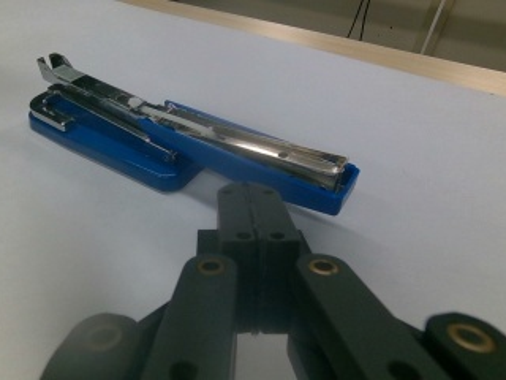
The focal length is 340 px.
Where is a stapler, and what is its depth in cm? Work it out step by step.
Position in the image: (182, 143)
Endpoints: (171, 190), (199, 112)
Size in pixels = √((199 - 171)² + (190 - 112)²) = 83 px
True size ≈ 4.6 cm
Distance from the camera = focal length × true size / size in pixels = 340 × 4.6 / 83 = 18.8 cm
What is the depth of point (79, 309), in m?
0.142
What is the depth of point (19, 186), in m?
0.196
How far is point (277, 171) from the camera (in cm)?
15.1
